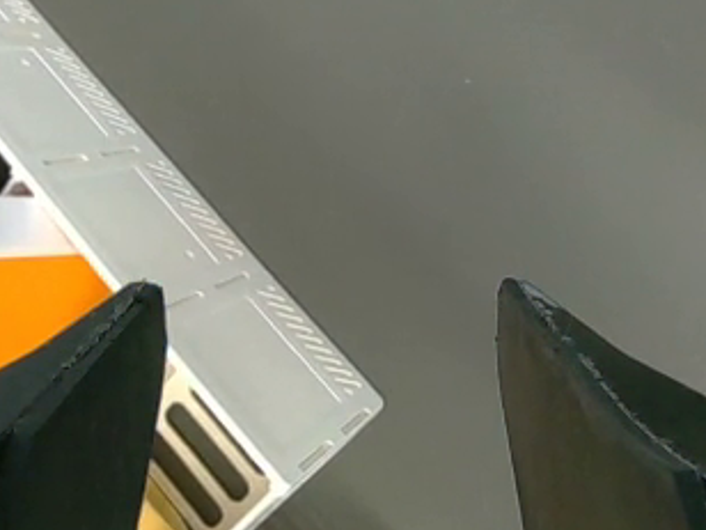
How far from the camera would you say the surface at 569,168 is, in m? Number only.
0.349
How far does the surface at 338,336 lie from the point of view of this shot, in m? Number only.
0.408
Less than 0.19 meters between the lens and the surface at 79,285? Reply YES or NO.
NO
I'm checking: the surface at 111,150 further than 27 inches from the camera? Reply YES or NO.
NO
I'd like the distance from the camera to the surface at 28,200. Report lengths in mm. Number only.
350
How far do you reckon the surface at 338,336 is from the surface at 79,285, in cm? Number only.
11.6
